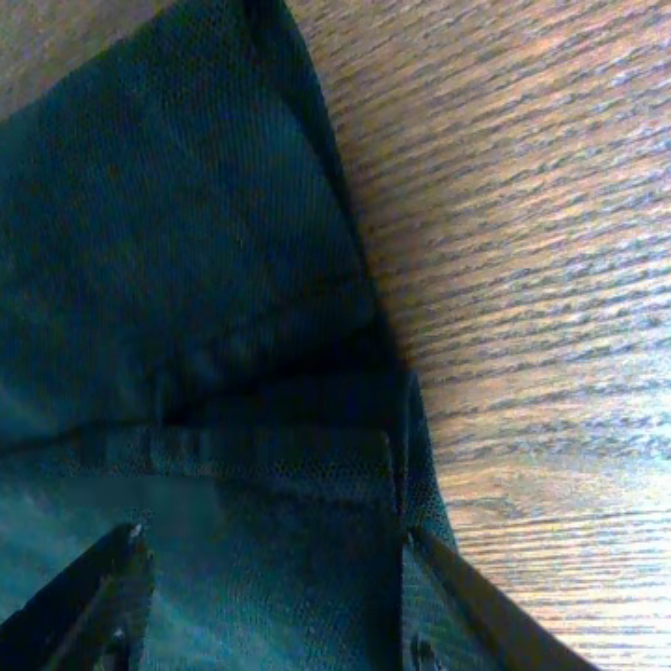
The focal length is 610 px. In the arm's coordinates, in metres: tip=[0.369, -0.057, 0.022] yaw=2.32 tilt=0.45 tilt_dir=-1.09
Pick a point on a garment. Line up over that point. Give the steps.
Garment: pixel (69, 353)
Where the gripper would land: (309, 498)
Offset right in the image: about -0.059 m
Offset up in the image: about 0.018 m
Image right, in the arm's axes = (cos(yaw), sin(yaw)) = (cos(2.32), sin(2.32)) = (-0.681, 0.732)
Image up, in the arm's axes = (-sin(yaw), cos(yaw)) = (-0.732, -0.681)
Move = offset right * image right + offset up * image up = -0.059 * (-0.681, 0.732) + 0.018 * (-0.732, -0.681) = (0.027, -0.055) m
Target = tip + move = (0.369, -0.057) + (0.027, -0.055) = (0.396, -0.112) m
Length of the move = sqrt(0.027^2 + (-0.055)^2) = 0.061 m
Lined up before moving (within 0.02 m)? 0.061 >= 0.02, so no
